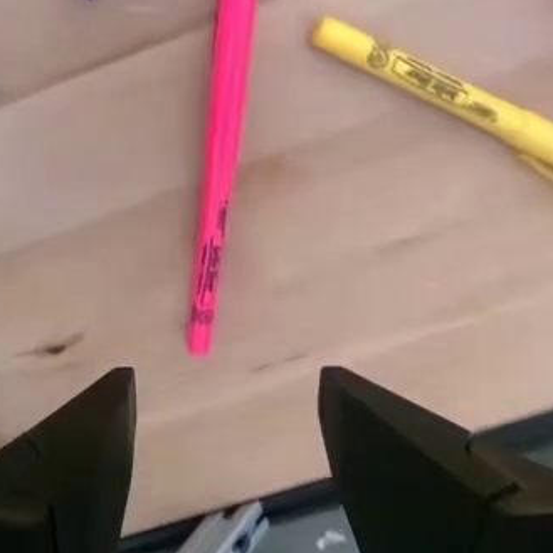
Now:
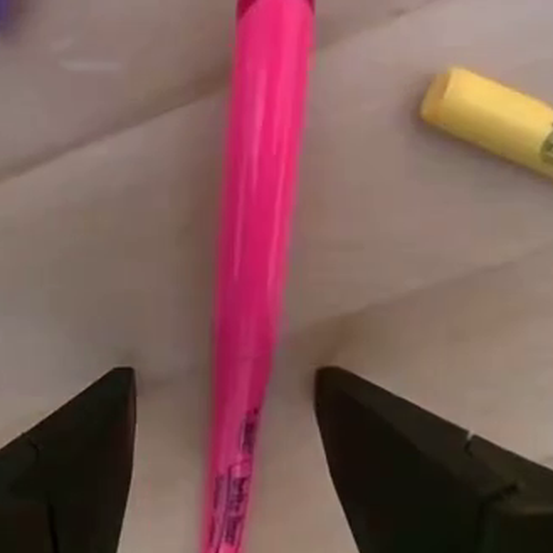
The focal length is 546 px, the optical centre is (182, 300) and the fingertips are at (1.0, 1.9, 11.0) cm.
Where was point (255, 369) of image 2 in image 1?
[228, 172]
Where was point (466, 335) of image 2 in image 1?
[337, 168]
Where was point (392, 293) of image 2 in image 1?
[299, 141]
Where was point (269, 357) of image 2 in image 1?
[231, 173]
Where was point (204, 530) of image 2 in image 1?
[190, 285]
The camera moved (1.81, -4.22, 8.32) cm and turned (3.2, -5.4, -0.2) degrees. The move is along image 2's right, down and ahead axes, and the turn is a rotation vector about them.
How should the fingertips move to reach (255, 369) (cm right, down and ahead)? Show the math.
Match in image 1: (228, 172)
Lens distortion: small
With the camera's turn undone = (228, 172) rotated by (-3.2, 5.4, 0.2) degrees = (280, 203)
Shift in y = 203 - 369 = -166 px
Pixels from centre = 203 - 300 = -97 px
Depth = (focal length * move down - pixels from centre * move ahead) / shift = (546 * (-4.22) - (-97) * 8.32) / (-166) = (-2304.12 - (-807.04)) / (-166) = -1497.08 / (-166) = 9.0 cm
Right of the camera = (x - centre x) * depth / focal length = (255 - 182) * 9.0 / 546 = 1.2 cm
Down from the camera = (y - centre y) * depth / focal length = (369 - 300) * 9.0 / 546 = 1.1 cm
From the fingertips = (right, down, depth) - fingertips = (1.2, 1.1, 9.0) - (1.0, 1.9, 11.0) = (0.2, -0.8, -2.0) cm
Would the fingertips close on that exact spot? maybe
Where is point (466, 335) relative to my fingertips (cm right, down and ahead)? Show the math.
Match in image 1: (337, 168)
Lens distortion: small
With the camera's turn undone = (337, 168) rotated by (-3.2, 5.4, 0.2) degrees = (392, 197)
Shift in y = 197 - 335 = -138 px
Pixels from centre = 197 - 300 = -103 px
Depth = (focal length * move down - pixels from centre * move ahead) / shift = (546 * (-4.22) - (-103) * 8.32) / (-138) = (-2304.12 - (-856.96)) / (-138) = -1447.16 / (-138) = 10.5 cm
Right of the camera = (x - centre x) * depth / focal length = (466 - 182) * 10.5 / 546 = 5.5 cm
Down from the camera = (y - centre y) * depth / focal length = (335 - 300) * 10.5 / 546 = 0.7 cm
From the fingertips = (right, down, depth) - fingertips = (5.5, 0.7, 10.5) - (1.0, 1.9, 11.0) = (4.5, -1.2, -0.5) cm
Would the fingertips close on that exact spot? maybe
